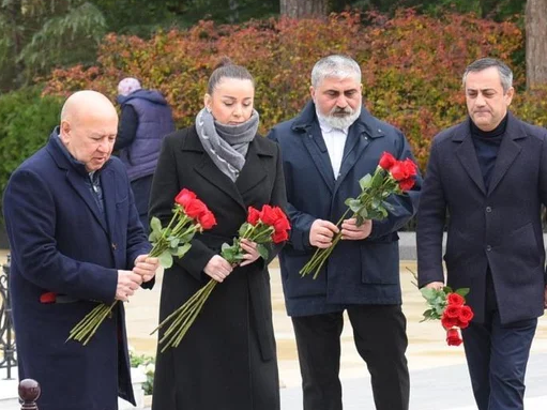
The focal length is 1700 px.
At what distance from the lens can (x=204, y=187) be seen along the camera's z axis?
23.7 feet

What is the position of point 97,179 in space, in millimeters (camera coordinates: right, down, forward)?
(-660, -96, 6487)

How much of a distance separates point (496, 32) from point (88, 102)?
17525 mm

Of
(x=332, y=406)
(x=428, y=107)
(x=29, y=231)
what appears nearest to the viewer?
(x=29, y=231)

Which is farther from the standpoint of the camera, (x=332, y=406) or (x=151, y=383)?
(x=151, y=383)

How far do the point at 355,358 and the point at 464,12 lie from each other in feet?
50.2

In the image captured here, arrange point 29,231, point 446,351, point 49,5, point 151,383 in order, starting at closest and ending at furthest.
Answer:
point 29,231
point 151,383
point 446,351
point 49,5

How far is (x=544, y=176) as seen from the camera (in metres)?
7.63

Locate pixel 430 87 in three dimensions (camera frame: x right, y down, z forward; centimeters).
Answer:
(198, -148, 2136)

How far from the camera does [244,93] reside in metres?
7.09

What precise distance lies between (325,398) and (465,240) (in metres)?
0.95

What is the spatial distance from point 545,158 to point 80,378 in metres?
2.50

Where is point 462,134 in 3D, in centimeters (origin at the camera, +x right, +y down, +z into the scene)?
(86, -32, 768)

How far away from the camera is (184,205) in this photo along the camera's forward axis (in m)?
6.58

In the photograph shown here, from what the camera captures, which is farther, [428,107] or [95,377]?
[428,107]

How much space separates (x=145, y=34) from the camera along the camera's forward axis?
103ft

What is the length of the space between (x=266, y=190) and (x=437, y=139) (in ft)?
3.14

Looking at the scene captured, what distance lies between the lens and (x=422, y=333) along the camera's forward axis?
13499mm

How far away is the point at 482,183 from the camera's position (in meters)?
7.62

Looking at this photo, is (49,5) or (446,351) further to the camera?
(49,5)

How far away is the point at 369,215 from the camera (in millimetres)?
7212

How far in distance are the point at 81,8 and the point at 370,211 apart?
1971 centimetres

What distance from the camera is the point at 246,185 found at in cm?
723
